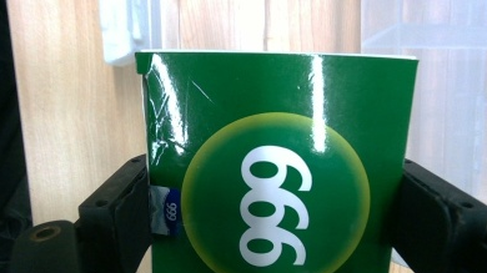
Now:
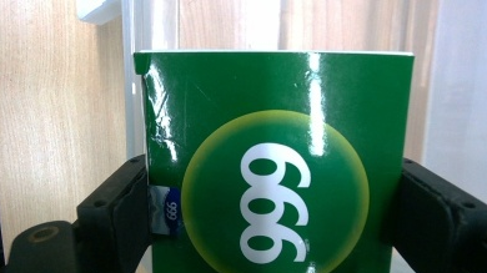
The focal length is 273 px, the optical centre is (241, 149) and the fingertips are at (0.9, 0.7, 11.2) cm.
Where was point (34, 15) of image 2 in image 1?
[62, 56]
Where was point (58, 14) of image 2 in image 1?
[82, 54]
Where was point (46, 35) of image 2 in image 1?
[72, 71]
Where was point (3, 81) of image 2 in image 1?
[37, 110]
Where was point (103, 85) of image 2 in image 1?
[118, 110]
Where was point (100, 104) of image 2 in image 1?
[117, 126]
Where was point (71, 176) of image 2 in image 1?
[93, 187]
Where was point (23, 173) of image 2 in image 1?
[53, 186]
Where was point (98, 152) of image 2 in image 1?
[115, 166]
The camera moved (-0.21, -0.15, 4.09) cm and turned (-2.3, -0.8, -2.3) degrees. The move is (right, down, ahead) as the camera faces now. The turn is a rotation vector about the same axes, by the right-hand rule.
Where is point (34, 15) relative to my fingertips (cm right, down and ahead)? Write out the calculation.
Same point in image 1: (62, 56)
Lens distortion: small
With the camera's turn undone = (62, 56) rotated by (2.3, 0.8, 2.3) degrees = (69, 37)
Disparity in x = 69 - 34 = 35 px
Pixels from centre = 69 - 241 = -172 px
Depth = (focal length * move right - pixels from centre * move ahead) / disparity = (273 * (-0.21) - (-172) * 4.09) / 35 = (-57.33 - (-703.48)) / 35 = 646.15 / 35 = 18.5 cm
Right of the camera: about -14.2 cm
Down from the camera: about -9.2 cm
From the fingertips = (right, down, depth) - fingertips = (-14.2, -9.2, 18.5) - (0.9, 0.7, 11.2) = (-15.1, -9.9, 7.3) cm
Between the fingers? no
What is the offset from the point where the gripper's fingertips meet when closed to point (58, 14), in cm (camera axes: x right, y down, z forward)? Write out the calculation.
Same point in image 1: (82, 54)
Lens distortion: small
With the camera's turn undone = (82, 54) rotated by (2.3, 0.8, 2.3) degrees = (89, 36)
Disparity in x = 89 - 58 = 31 px
Pixels from centre = 89 - 241 = -152 px
Depth = (focal length * move right - pixels from centre * move ahead) / disparity = (273 * (-0.21) - (-152) * 4.09) / 31 = (-57.33 - (-621.68)) / 31 = 564.35 / 31 = 18.2 cm
Right of the camera: about -12.4 cm
Down from the camera: about -9.1 cm
From the fingertips = (right, down, depth) - fingertips = (-12.4, -9.1, 18.2) - (0.9, 0.7, 11.2) = (-13.3, -9.8, 7.0) cm
Between the fingers? no
